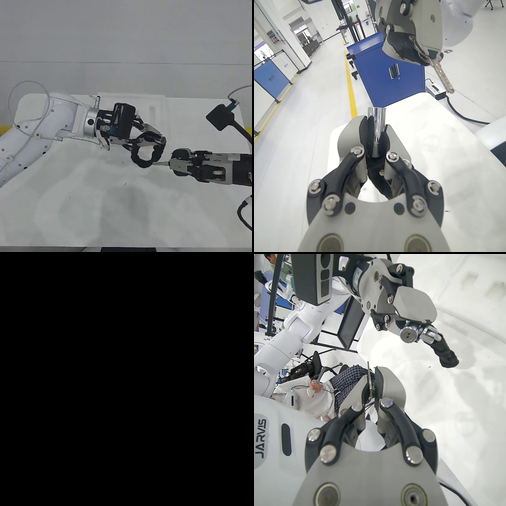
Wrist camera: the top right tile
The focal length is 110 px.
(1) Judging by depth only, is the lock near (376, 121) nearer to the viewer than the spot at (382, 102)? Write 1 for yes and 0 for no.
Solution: 1
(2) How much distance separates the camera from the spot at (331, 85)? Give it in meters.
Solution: About 2.813 m
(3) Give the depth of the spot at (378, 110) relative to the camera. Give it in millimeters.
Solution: About 116 mm
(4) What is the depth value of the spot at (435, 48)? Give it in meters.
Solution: About 0.096 m
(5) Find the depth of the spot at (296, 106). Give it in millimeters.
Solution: About 2726 mm
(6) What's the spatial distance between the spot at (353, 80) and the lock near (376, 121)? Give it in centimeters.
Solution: About 273.4 cm
